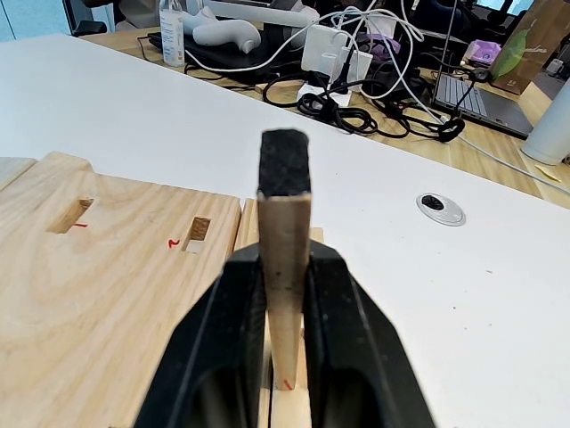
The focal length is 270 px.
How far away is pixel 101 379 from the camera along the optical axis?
129 mm

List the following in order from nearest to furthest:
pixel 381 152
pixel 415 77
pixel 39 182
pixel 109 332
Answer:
1. pixel 109 332
2. pixel 39 182
3. pixel 381 152
4. pixel 415 77

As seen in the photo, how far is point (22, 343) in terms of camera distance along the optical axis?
13.2 cm

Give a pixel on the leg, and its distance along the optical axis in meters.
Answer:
[285, 223], 0.069 meters

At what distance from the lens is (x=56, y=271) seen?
0.161 meters

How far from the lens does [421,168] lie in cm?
38.8

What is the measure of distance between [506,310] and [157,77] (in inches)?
21.95

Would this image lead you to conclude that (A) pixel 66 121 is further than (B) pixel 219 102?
No

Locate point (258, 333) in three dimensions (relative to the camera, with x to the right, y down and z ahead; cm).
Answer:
(-0.7, 2.8, 7.5)

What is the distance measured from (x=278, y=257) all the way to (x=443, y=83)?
890mm

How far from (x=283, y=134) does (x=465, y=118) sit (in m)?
0.702

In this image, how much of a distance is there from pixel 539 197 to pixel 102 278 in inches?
21.83

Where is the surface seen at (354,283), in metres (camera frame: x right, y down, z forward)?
(0.019, 0.015, 0.073)

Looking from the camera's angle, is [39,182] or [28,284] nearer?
[28,284]

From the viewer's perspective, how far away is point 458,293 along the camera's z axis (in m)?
0.236

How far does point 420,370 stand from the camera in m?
0.184

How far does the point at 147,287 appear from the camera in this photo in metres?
0.164

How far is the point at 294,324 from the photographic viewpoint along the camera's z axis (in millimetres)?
97
